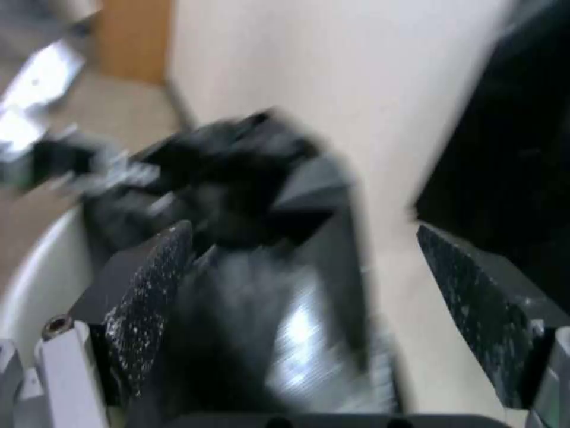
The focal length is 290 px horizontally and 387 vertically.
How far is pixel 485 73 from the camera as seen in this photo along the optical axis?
0.383 metres

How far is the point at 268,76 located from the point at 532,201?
65.4cm

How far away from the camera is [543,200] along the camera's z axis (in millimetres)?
341

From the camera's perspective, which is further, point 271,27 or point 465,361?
point 271,27

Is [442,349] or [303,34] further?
[303,34]

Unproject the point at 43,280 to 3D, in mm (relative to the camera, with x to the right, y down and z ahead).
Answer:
(-221, 44, 260)

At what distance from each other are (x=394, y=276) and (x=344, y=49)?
0.363 meters

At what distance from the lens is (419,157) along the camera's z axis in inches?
19.15

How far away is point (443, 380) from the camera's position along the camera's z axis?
1.538 feet

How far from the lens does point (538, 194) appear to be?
0.344 m

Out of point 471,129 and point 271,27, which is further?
point 271,27

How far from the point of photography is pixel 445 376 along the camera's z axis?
46.7 centimetres

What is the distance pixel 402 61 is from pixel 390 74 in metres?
0.026

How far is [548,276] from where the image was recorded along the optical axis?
1.096 ft

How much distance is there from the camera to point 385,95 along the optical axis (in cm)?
53.2

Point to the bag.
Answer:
(238, 179)

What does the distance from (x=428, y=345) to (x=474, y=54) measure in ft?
1.145

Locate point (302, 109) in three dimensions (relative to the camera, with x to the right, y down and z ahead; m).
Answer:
(0.042, -0.196, 0.713)
